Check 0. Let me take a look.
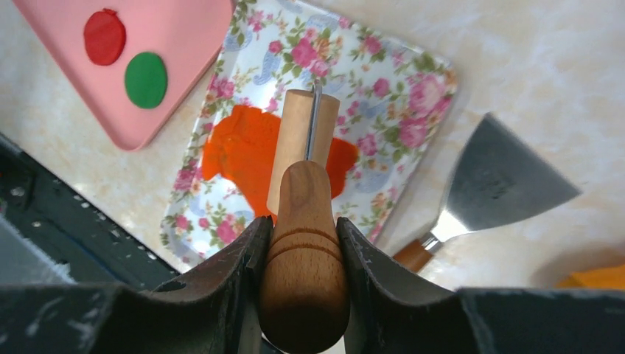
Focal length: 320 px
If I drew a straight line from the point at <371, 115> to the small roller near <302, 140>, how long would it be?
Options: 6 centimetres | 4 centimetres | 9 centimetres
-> 9 centimetres
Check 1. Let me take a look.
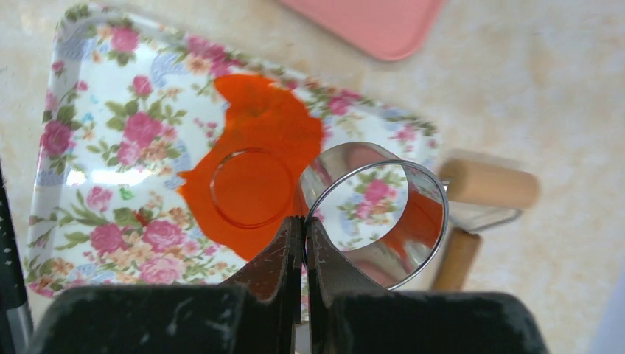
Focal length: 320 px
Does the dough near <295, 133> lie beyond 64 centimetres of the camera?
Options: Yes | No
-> No
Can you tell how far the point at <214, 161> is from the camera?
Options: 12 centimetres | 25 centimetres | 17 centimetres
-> 25 centimetres
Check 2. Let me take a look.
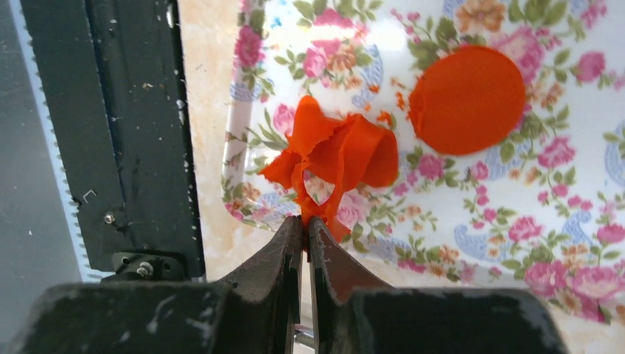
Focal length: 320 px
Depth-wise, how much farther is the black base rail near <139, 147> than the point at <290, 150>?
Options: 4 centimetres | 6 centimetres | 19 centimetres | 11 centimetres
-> 4 centimetres
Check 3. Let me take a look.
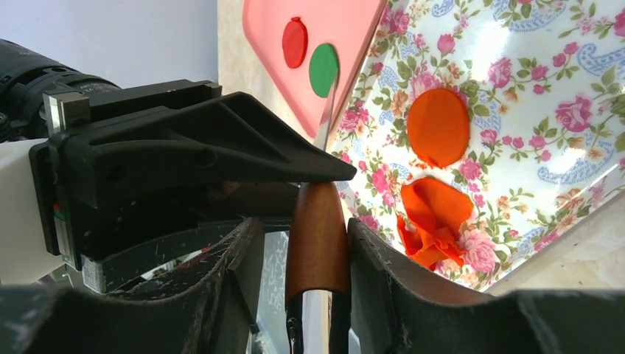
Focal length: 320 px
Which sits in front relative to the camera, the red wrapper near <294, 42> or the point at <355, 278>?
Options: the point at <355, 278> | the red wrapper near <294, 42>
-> the point at <355, 278>
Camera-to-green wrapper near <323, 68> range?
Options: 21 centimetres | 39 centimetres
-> 39 centimetres
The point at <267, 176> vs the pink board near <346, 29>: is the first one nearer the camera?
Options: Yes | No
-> Yes
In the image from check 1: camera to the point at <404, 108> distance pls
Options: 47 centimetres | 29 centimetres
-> 29 centimetres
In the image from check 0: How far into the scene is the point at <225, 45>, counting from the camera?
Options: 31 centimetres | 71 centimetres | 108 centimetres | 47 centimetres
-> 31 centimetres
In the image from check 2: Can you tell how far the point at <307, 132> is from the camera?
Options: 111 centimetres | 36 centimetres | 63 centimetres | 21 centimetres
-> 21 centimetres
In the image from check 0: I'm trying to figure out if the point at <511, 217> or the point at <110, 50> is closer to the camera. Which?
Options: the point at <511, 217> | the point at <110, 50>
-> the point at <511, 217>
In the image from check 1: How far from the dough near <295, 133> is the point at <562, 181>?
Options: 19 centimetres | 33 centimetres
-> 33 centimetres
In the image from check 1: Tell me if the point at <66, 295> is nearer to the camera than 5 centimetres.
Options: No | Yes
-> Yes
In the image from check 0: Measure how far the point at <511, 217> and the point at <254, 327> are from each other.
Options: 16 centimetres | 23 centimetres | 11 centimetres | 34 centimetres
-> 23 centimetres
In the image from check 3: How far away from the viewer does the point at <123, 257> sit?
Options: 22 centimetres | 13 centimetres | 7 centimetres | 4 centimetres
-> 13 centimetres
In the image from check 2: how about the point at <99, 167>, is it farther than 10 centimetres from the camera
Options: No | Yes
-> Yes
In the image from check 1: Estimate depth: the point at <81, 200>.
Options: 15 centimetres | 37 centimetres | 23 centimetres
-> 23 centimetres
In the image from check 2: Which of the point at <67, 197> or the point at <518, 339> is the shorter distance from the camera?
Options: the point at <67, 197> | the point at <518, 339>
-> the point at <518, 339>
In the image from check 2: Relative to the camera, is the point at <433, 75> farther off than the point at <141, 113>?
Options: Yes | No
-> No
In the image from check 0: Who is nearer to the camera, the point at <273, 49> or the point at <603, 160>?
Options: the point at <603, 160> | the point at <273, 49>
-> the point at <603, 160>
